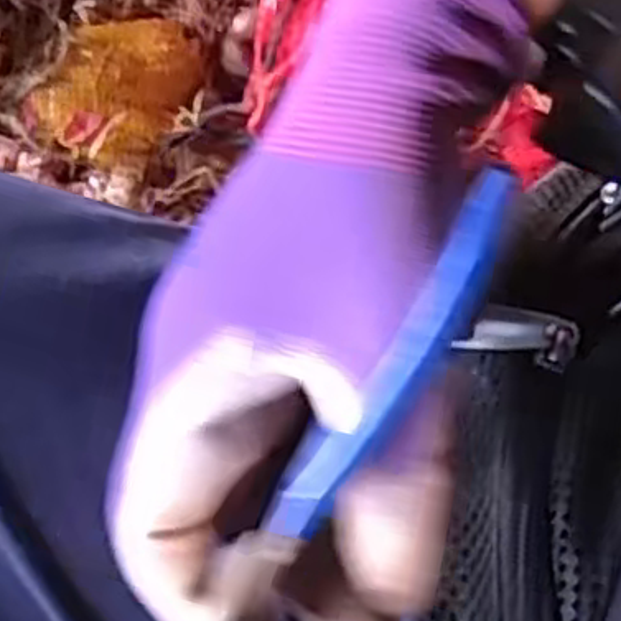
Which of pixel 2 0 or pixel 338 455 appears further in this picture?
pixel 2 0

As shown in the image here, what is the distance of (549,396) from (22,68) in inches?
21.42

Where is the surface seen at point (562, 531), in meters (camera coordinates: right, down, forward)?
(0.058, 0.051, 0.254)

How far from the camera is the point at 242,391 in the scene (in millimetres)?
232

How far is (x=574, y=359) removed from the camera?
0.271 meters

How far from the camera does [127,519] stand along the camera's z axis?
0.779ft

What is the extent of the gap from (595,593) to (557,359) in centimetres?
5.6

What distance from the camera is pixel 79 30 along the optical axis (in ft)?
2.298

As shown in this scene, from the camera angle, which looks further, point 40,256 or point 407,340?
point 40,256

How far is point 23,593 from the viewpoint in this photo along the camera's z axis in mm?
324

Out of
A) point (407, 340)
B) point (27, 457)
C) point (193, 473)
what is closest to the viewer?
point (407, 340)

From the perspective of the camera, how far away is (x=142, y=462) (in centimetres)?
23.4

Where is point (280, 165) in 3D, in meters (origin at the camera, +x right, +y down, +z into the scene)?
(-0.007, -0.032, 0.236)

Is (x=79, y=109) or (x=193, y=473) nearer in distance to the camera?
(x=193, y=473)

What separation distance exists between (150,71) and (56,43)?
6.8cm

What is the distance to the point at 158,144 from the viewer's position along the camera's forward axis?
2.372 feet

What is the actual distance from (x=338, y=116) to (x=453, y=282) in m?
0.048

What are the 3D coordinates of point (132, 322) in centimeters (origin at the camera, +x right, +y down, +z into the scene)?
(-5.6, 0.4, 33.1)

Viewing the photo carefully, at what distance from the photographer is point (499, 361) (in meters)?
0.274

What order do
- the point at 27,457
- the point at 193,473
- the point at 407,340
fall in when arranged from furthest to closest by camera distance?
the point at 27,457 → the point at 193,473 → the point at 407,340

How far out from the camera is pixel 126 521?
0.779ft
